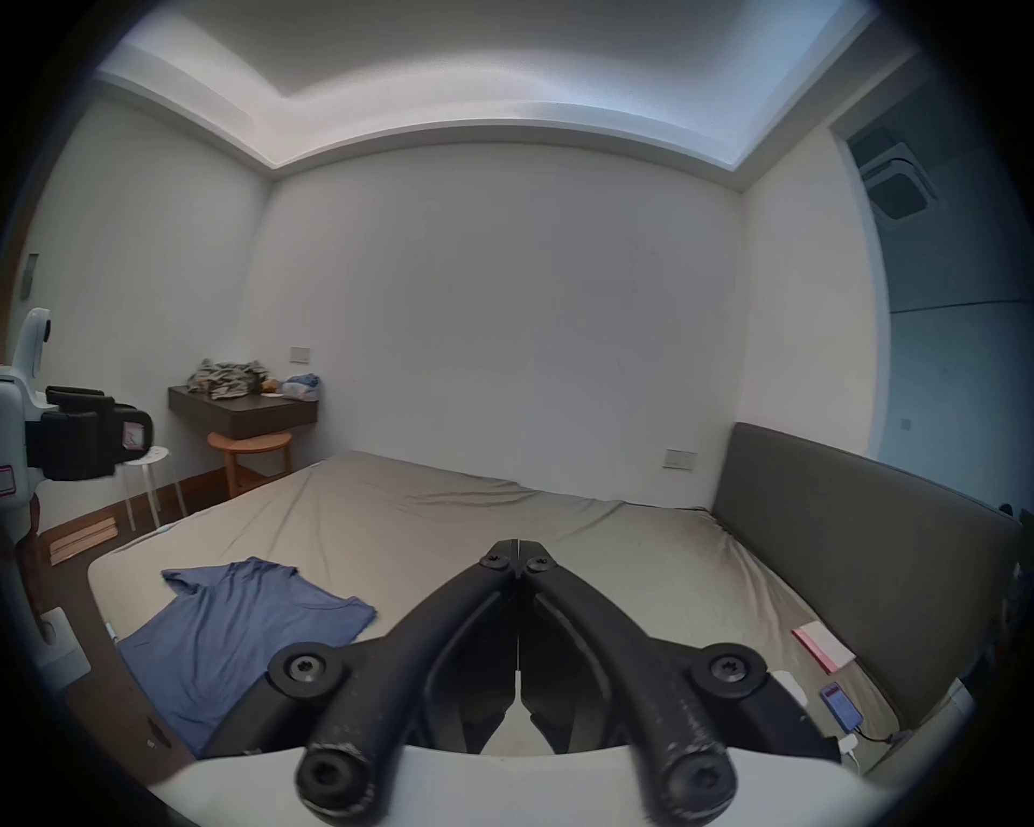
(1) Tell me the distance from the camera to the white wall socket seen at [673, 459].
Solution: Somewhere near 140.4 centimeters.
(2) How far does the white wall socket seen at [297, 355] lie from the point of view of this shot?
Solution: I'd say 155.0 centimeters.
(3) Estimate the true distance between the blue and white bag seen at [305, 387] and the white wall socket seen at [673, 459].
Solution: My estimate is 199.6 centimeters.
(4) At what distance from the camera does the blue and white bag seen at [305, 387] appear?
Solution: 143.3 centimeters from the camera.
